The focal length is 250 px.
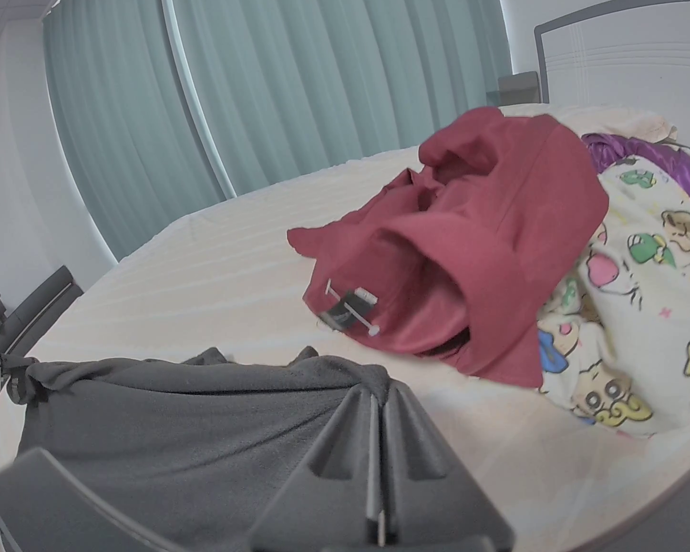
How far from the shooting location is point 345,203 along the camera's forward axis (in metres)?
0.503

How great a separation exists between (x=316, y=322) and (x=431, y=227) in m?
0.162

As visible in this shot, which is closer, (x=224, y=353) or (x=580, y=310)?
(x=580, y=310)

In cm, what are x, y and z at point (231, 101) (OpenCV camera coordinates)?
(-66.3, -95.5, 113.6)

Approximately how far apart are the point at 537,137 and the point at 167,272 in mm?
674

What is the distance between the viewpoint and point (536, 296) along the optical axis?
0.098 meters

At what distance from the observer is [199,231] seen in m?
0.747

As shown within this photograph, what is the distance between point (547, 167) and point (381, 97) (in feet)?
4.260

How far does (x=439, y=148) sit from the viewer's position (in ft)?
0.674

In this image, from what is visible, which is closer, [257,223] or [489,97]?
[257,223]

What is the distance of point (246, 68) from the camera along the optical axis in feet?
3.374

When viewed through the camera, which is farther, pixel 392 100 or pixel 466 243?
pixel 392 100

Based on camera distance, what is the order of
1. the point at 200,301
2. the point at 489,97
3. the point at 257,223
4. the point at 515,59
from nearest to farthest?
the point at 200,301
the point at 257,223
the point at 515,59
the point at 489,97

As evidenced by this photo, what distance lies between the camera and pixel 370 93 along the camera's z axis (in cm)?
107.4

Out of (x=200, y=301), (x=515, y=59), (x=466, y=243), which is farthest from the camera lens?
(x=515, y=59)

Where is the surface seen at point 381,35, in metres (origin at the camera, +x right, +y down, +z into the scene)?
(0.151, -1.198, 0.888)

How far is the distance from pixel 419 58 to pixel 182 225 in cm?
140.9

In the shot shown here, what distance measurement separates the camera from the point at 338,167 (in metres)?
0.936

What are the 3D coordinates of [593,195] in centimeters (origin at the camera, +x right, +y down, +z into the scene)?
(14.0, -4.3, 9.3)

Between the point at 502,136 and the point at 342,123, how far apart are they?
1.260 meters

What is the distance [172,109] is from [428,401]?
6.116ft

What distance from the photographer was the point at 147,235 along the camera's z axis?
1.712 metres

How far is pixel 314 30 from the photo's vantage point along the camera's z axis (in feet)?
2.944
